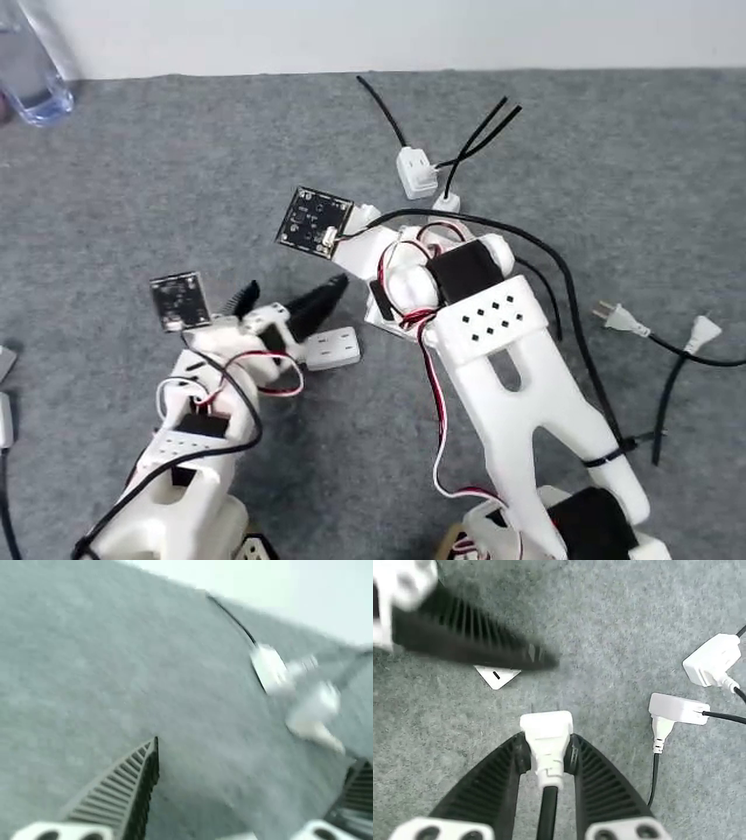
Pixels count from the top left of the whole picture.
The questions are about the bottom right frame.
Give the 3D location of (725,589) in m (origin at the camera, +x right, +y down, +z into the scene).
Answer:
(0.166, -0.116, 0.273)

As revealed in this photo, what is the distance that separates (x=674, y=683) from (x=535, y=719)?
0.194m

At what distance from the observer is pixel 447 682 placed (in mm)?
211

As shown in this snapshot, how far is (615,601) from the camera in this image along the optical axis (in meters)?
0.241

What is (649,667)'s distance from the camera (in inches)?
10.27

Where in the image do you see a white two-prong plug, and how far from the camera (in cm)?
(546,730), 12.6 cm

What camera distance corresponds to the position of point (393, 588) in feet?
0.276

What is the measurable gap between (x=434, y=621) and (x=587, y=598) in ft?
0.548

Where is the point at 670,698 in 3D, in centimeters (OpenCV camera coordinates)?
(9.5, -0.2, 23.7)

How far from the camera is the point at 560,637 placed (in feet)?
0.754

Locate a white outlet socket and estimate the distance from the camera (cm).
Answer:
(496, 676), 20.2 cm

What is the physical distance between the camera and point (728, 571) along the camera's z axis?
0.889ft

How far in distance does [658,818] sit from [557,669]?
19.9 cm

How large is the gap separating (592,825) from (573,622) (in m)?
0.186

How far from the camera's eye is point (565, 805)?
256 millimetres

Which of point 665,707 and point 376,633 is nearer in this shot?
point 376,633

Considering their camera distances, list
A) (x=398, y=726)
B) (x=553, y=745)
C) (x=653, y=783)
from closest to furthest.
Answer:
1. (x=553, y=745)
2. (x=398, y=726)
3. (x=653, y=783)

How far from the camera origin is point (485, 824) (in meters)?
0.077

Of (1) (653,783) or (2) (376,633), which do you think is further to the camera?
(1) (653,783)
